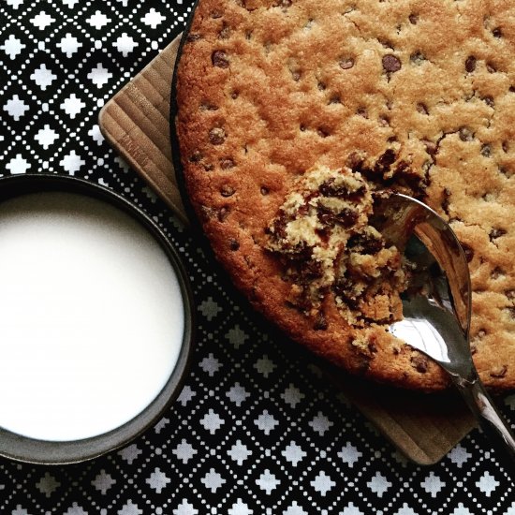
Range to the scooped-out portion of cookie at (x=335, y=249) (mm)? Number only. 470
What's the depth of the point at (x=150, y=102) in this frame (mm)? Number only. 515
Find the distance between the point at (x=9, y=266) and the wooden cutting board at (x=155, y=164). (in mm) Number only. 91
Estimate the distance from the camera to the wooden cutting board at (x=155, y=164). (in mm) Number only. 513
